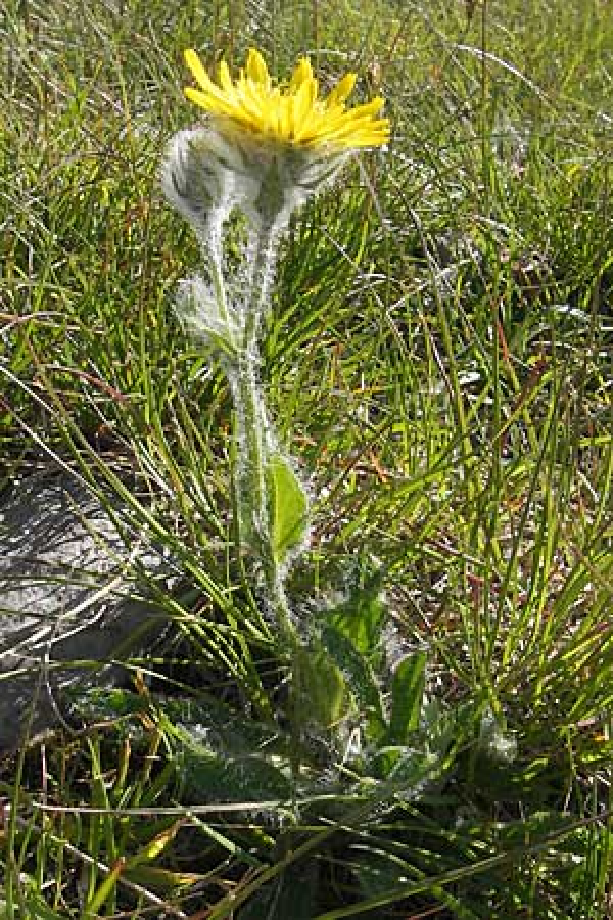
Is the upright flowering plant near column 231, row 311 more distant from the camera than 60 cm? Nope.
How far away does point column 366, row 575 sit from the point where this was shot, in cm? Looks like 45.9 cm.
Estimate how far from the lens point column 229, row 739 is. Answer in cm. Estimated at 44.8 cm.
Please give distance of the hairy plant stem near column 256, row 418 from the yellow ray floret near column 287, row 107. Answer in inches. My estimate is 2.7 in.
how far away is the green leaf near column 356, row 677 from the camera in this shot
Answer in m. Roughly 0.449 m from the viewpoint.
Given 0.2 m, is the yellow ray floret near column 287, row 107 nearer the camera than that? Nope.
